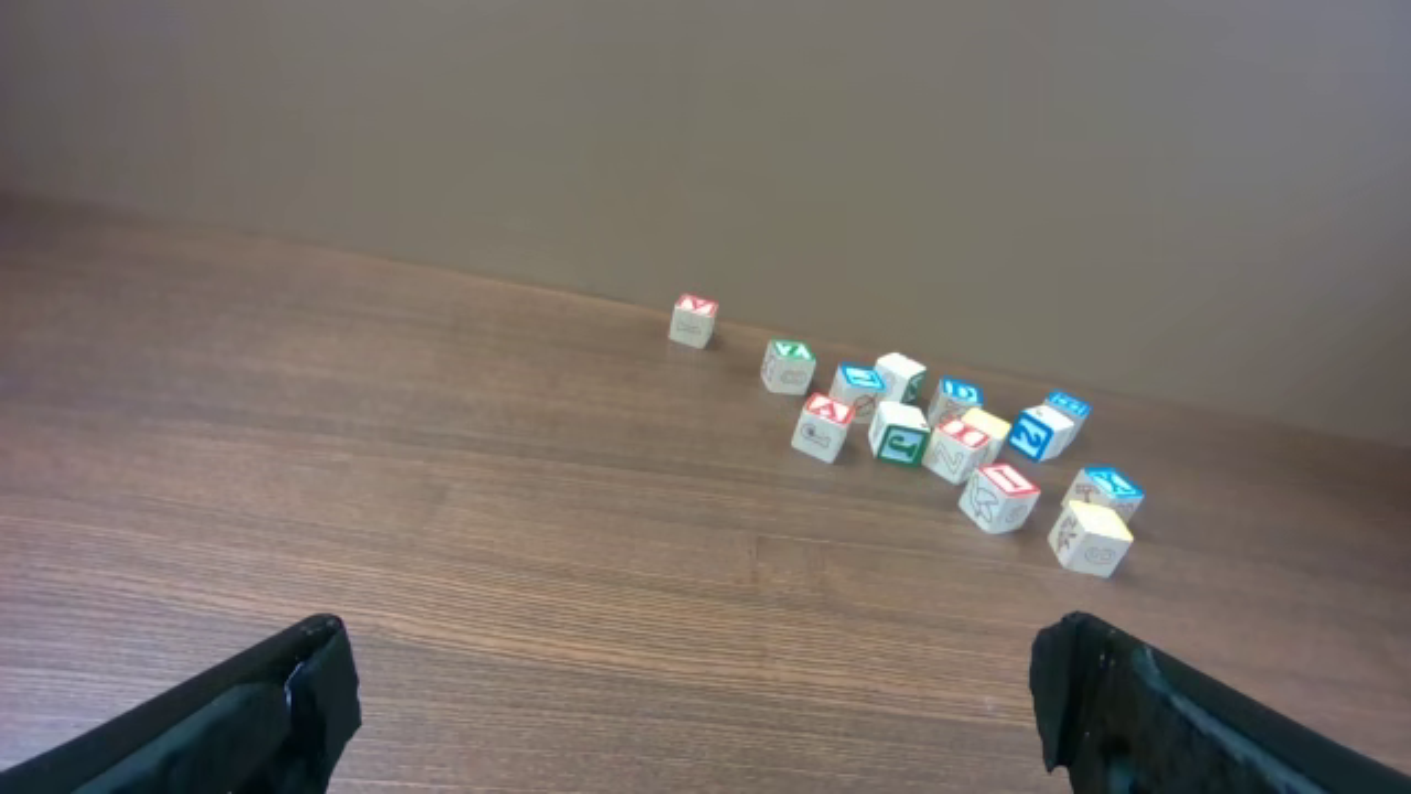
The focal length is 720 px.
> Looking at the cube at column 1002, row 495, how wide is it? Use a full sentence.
The cube at column 1002, row 495 is approximately 4.0 centimetres in width.
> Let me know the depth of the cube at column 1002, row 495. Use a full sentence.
The cube at column 1002, row 495 appears at a camera distance of 42.7 centimetres.
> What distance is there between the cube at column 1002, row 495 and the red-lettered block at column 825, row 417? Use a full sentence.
The vector from the cube at column 1002, row 495 to the red-lettered block at column 825, row 417 has a length of 11.5 centimetres.
